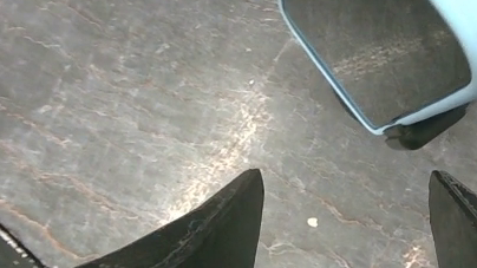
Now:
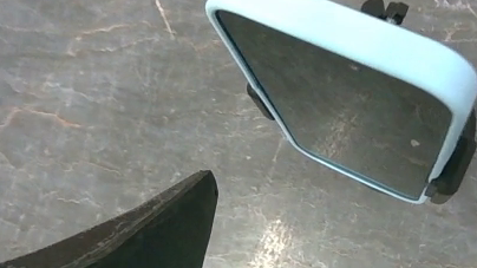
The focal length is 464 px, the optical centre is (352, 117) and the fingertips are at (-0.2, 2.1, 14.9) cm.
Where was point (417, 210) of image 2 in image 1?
[412, 153]
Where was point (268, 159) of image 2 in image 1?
[269, 58]
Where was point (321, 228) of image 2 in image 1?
[308, 145]
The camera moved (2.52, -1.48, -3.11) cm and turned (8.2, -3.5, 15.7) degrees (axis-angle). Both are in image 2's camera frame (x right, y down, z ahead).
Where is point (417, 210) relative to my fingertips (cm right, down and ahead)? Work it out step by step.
In image 1: (412, 153)
Lens distortion: small
With the camera's turn undone = (412, 153) rotated by (-8.2, 3.5, -15.7) degrees = (459, 199)
Shift in x = 459 - 417 = 42 px
Pixels from centre = 459 - 352 = 107 px
Depth = (focal length × move right - pixels from centre × move ahead) / shift = (464 × 2.52 - 107 × (-3.11)) / 42 = (1169.28 - (-332.77)) / 42 = 1502.05 / 42 = 35.8 cm
Right of the camera = (x - centre x) × depth / focal length = (417 - 352) × 35.8 / 464 = 5.0 cm
Down from the camera = (y - centre y) × depth / focal length = (210 - 117) × 35.8 / 464 = 7.2 cm
From the fingertips = (right, down, depth) - fingertips = (5.0, 7.2, 35.8) - (-0.2, 2.1, 14.9) = (5.2, 5.1, 20.9) cm
Between the fingers? no
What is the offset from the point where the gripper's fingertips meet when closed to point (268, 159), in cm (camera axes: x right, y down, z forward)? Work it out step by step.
In image 1: (269, 58)
Lens distortion: small
With the camera's turn undone = (269, 58) rotated by (-8.2, 3.5, -15.7) degrees = (294, 145)
Shift in x = 294 - 268 = 26 px
Pixels from centre = 294 - 352 = -58 px
Depth = (focal length × move right - pixels from centre × move ahead) / shift = (464 × 2.52 - (-58) × (-3.11)) / 26 = (1169.28 - 180.38) / 26 = 988.9 / 26 = 38.0 cm
Right of the camera = (x - centre x) × depth / focal length = (268 - 352) × 38.0 / 464 = -6.9 cm
Down from the camera = (y - centre y) × depth / focal length = (159 - 117) × 38.0 / 464 = 3.4 cm
From the fingertips = (right, down, depth) - fingertips = (-6.9, 3.4, 38.0) - (-0.2, 2.1, 14.9) = (-6.7, 1.3, 23.1) cm
Between the fingers? no
